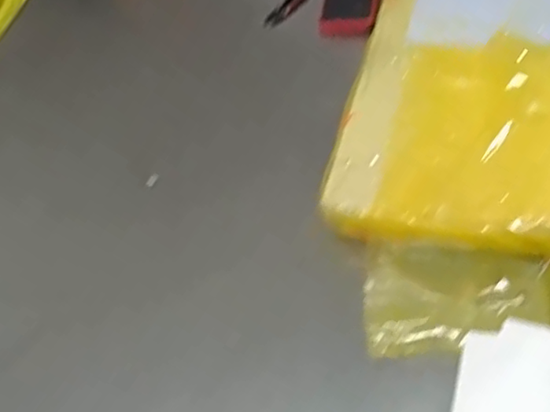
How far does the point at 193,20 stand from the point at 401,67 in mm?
391

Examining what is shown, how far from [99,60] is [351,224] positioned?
0.545m

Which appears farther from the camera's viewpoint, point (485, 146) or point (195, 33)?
point (195, 33)

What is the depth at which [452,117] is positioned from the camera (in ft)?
2.309

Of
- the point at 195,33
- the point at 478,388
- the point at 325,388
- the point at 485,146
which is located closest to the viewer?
the point at 478,388

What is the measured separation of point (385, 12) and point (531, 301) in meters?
0.462

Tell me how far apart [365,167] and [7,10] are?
72.4cm

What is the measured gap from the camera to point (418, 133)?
2.290 feet

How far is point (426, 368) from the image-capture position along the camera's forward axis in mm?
577

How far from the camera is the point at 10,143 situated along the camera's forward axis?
32.58 inches

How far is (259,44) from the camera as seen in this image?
987mm

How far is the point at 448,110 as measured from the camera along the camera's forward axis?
713 millimetres

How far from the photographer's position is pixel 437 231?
24.54 inches

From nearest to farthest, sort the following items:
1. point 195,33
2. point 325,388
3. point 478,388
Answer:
1. point 478,388
2. point 325,388
3. point 195,33

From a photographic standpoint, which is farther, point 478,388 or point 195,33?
point 195,33

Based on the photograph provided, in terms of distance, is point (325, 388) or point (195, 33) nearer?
point (325, 388)

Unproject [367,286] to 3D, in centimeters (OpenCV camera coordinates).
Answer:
(9.5, 8.3, 63.6)

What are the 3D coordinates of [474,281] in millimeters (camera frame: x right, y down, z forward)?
(204, 77, 618)

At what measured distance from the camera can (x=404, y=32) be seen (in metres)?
0.831

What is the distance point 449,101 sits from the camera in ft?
2.371

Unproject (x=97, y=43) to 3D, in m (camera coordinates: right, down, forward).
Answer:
(-0.255, -0.239, 1.051)

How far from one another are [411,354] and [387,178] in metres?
0.195

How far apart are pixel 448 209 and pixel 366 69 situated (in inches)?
9.85
